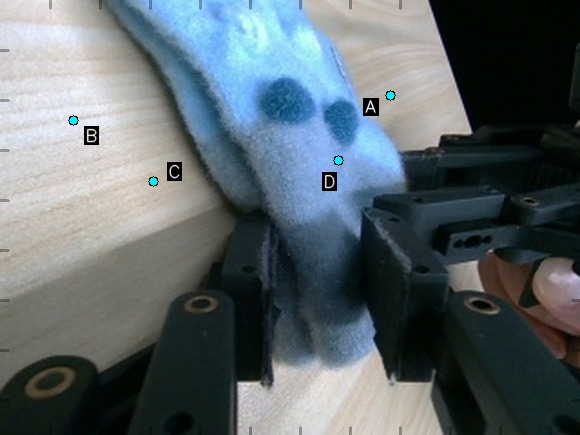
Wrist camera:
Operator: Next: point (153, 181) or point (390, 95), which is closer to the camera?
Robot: point (153, 181)
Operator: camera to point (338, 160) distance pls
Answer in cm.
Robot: 11.3
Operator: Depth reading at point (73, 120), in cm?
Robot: 7.9
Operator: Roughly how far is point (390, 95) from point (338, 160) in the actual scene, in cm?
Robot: 12.9
